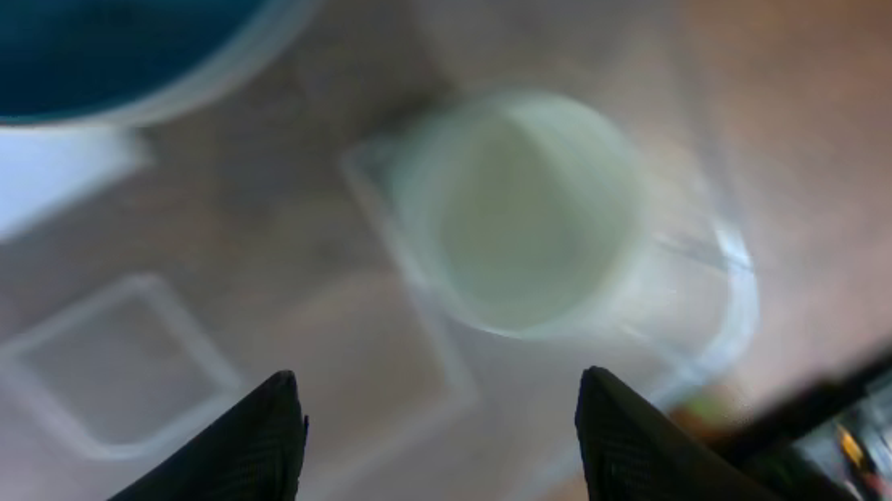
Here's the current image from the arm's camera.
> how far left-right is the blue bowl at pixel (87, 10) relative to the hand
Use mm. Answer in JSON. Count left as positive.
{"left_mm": 131}
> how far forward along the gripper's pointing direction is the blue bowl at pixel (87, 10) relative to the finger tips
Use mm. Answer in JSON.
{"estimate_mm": 132}
